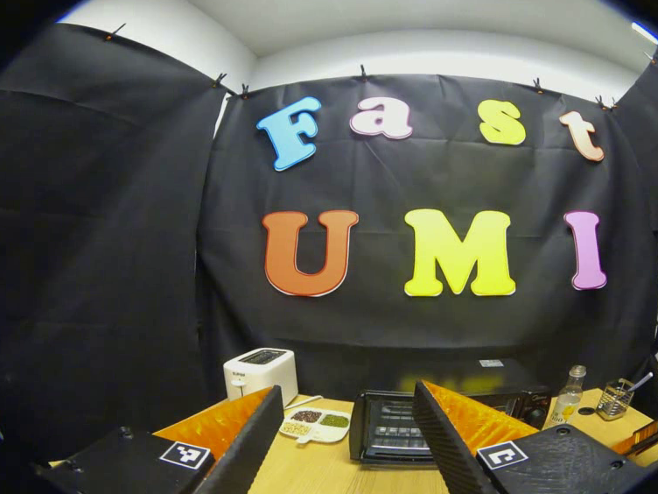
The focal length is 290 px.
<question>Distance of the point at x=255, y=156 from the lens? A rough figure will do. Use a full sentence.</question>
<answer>From where the picture was taken, the point at x=255, y=156 is about 100 centimetres away.</answer>
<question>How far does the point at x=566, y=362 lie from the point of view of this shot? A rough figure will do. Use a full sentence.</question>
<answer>From the lens, the point at x=566, y=362 is about 56 centimetres away.</answer>
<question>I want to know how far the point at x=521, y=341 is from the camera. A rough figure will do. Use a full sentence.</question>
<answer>The distance from the camera to the point at x=521, y=341 is 64 centimetres.</answer>
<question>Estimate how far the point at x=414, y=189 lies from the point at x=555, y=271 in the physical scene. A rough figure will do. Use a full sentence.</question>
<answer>The estimated distance from the point at x=414, y=189 to the point at x=555, y=271 is 55 centimetres.</answer>
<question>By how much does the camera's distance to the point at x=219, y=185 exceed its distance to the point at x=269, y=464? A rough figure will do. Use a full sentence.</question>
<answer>The depth gap between the point at x=269, y=464 and the farther point at x=219, y=185 is 61 centimetres.</answer>
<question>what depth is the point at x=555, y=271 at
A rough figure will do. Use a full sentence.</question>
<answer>From the look of it, the point at x=555, y=271 is 65 centimetres from the camera.</answer>
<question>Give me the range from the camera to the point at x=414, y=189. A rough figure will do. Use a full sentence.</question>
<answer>The image puts the point at x=414, y=189 at a depth of 86 centimetres.</answer>
